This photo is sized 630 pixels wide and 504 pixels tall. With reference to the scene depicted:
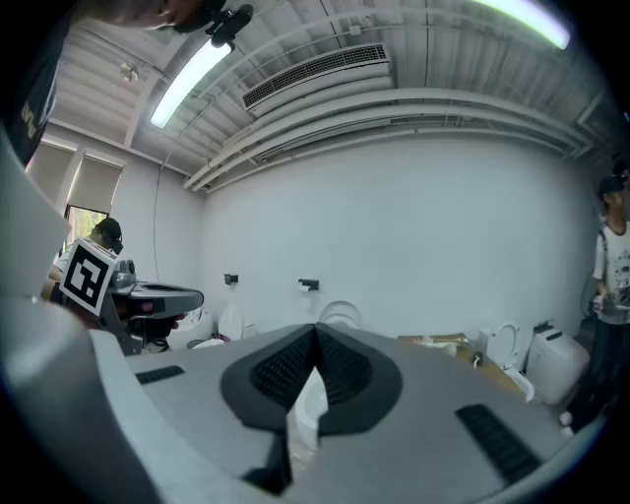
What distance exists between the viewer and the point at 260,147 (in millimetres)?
1366

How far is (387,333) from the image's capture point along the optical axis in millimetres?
1044

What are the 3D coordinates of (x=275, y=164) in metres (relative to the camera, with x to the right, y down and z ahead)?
(-0.499, -1.075, 1.699)

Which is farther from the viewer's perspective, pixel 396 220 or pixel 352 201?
pixel 352 201

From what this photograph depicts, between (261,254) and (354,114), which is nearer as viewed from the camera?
(354,114)

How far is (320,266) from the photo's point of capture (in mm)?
1335

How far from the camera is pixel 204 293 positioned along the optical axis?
81.35 inches

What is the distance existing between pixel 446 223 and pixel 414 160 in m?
0.633

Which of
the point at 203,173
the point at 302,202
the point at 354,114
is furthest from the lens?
the point at 203,173

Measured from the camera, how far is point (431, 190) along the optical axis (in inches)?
39.87

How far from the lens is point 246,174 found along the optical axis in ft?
5.841

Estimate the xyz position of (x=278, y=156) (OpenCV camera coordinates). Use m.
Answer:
(-0.445, -1.147, 1.613)

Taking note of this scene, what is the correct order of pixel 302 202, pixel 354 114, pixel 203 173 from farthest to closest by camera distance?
pixel 203 173 → pixel 302 202 → pixel 354 114

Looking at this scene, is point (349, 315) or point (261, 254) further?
point (261, 254)

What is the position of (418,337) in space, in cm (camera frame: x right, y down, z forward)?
(81.1, 68.1, 91.5)

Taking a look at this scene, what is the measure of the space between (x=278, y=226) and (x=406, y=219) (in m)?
1.238

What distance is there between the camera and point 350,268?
1227 millimetres

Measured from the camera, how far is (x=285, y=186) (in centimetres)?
158.6

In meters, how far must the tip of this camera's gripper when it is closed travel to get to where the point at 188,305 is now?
0.191

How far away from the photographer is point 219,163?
166.4cm

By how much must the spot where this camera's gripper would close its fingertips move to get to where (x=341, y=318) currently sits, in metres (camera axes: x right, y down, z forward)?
(0.205, 0.460, 0.931)

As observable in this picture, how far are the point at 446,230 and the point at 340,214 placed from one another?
91.0 centimetres

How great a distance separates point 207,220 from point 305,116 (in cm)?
223.6

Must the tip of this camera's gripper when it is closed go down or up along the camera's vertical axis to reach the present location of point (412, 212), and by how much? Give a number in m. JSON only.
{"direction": "up", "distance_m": 0.361}

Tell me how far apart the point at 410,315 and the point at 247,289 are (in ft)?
5.585

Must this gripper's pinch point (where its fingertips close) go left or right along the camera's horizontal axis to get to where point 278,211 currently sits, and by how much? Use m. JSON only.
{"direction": "left", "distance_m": 0.397}

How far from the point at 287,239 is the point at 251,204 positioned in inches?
30.42
